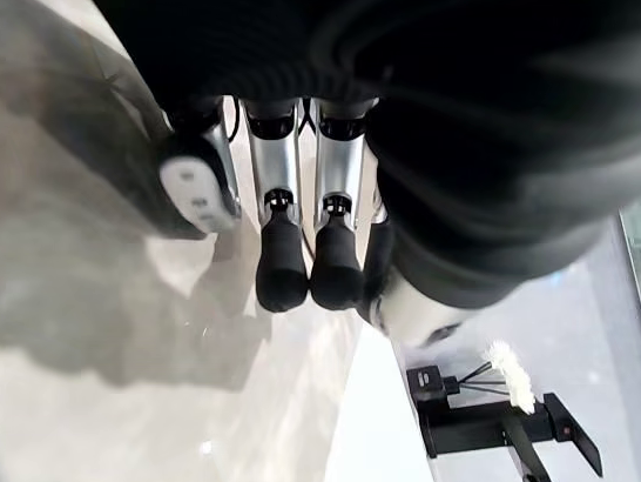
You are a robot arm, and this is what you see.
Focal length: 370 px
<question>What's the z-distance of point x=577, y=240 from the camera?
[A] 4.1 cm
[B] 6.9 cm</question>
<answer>[B]</answer>
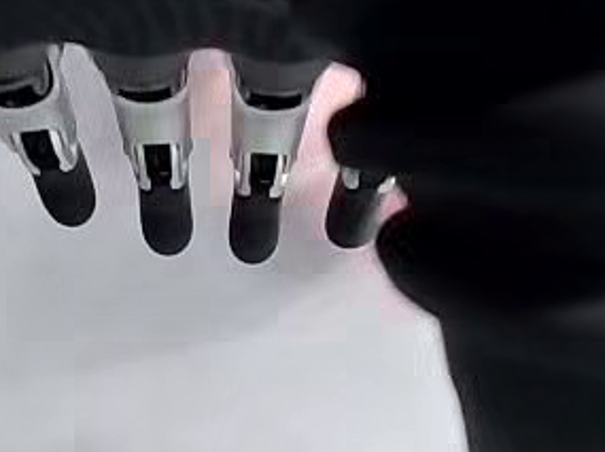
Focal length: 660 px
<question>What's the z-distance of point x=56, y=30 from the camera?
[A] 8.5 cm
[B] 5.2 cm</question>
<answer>[A]</answer>
